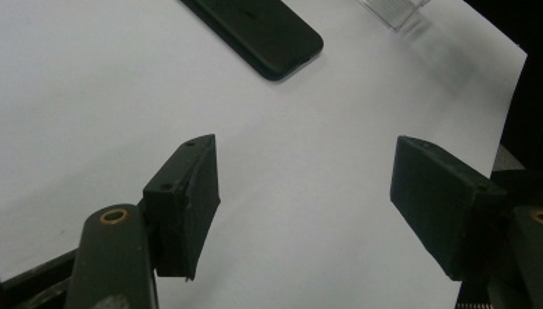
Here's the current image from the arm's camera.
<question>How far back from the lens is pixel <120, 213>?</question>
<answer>0.073 meters</answer>
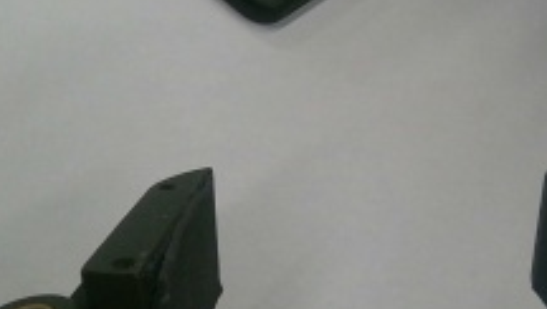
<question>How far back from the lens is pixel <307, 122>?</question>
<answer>0.202 meters</answer>
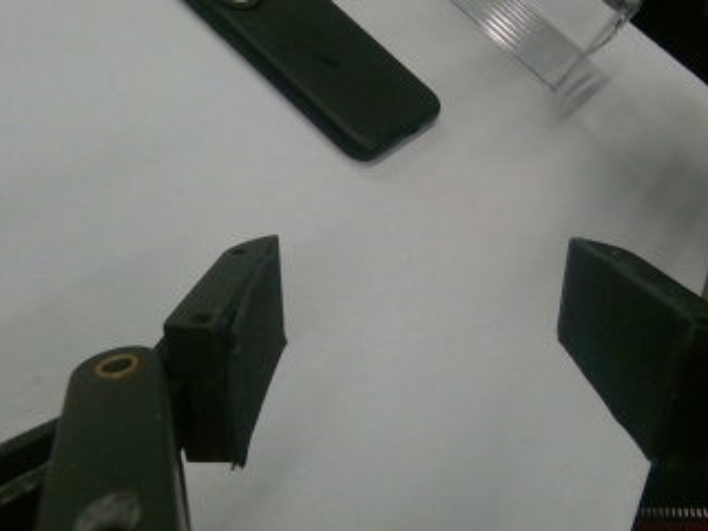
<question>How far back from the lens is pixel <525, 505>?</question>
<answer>0.176 meters</answer>
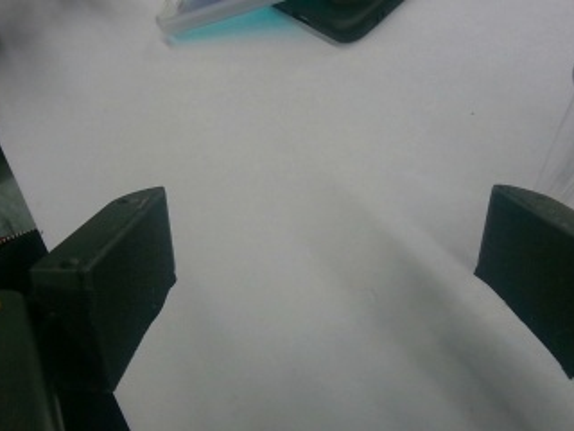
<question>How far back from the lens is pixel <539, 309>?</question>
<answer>0.078 meters</answer>
